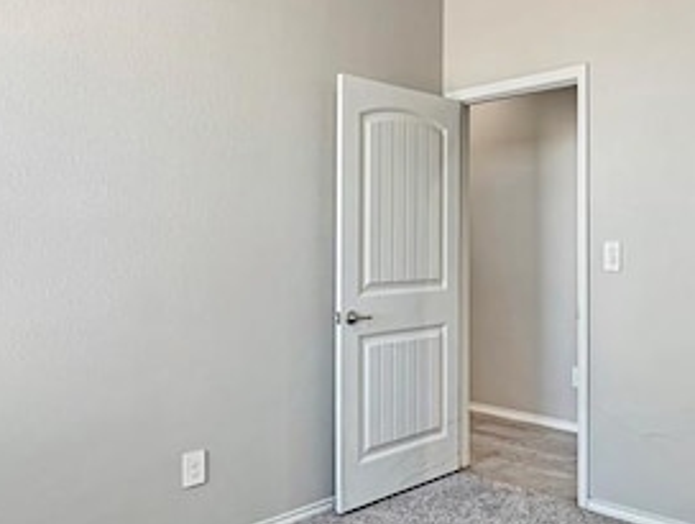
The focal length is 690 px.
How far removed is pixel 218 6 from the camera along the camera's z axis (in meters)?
2.84

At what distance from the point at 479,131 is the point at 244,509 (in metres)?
3.00

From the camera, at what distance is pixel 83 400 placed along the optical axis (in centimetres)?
257

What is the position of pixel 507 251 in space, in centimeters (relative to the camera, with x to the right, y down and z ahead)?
(114, -7, 470)

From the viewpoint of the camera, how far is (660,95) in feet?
8.59

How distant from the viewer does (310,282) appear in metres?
3.13

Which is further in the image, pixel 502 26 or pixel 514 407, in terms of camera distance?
pixel 514 407

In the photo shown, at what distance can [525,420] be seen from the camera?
4556 mm

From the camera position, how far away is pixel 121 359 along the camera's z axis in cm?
265

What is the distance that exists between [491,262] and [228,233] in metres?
2.42

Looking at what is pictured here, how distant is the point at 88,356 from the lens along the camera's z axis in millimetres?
2579

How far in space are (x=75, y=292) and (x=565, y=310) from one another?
2937 millimetres

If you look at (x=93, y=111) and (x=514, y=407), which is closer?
(x=93, y=111)

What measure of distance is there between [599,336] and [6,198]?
2231 millimetres

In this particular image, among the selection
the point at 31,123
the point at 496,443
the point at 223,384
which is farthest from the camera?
the point at 496,443

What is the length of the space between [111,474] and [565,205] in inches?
118

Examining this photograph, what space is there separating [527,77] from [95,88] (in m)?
1.81

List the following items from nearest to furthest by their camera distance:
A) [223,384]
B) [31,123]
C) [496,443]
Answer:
[31,123], [223,384], [496,443]

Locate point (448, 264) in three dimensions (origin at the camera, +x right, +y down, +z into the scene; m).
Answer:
(0.55, 0.01, 3.52)

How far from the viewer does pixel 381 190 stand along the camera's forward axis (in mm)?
3227

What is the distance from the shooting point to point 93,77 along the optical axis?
8.41ft

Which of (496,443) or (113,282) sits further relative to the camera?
(496,443)

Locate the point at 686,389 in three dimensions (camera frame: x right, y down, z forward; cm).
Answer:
(136, 52, 256)
